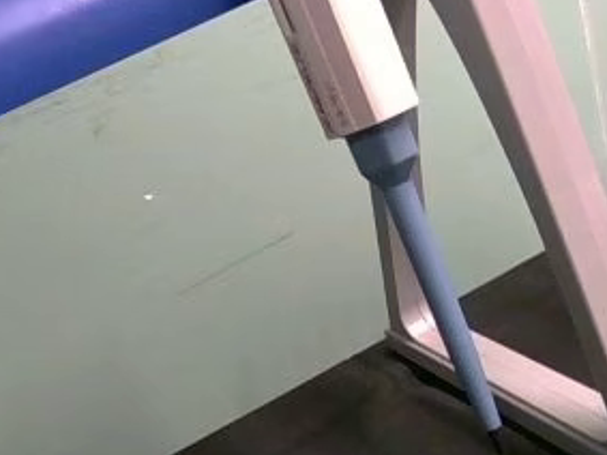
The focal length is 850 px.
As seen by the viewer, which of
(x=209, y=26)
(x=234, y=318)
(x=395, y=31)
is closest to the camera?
(x=395, y=31)

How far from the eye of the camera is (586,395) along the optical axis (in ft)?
1.153

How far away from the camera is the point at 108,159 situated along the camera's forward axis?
0.682 m

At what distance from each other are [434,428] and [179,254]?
39.5cm

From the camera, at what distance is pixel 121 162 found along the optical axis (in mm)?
688

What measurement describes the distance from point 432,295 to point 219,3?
10.7 cm

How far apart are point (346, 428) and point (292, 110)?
405mm

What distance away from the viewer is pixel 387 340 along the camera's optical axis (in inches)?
17.59

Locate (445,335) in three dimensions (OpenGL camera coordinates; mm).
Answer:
(42, -33, -262)

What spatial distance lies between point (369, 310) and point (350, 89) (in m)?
0.624

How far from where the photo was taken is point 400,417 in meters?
0.393

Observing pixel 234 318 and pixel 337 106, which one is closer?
pixel 337 106

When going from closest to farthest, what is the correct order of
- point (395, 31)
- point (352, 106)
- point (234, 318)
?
point (352, 106)
point (395, 31)
point (234, 318)

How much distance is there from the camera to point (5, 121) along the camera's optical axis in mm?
637

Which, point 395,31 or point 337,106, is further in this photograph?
point 395,31

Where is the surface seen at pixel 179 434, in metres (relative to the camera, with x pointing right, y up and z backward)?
(-0.117, -0.195, -0.775)

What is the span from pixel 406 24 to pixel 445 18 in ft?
0.067

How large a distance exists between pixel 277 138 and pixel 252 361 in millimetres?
209

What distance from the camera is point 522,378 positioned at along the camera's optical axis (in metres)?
0.372

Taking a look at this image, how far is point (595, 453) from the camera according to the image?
0.326m

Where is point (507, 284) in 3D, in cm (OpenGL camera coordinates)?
(10.6, -3.1, -46.5)

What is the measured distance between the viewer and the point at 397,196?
0.254 meters
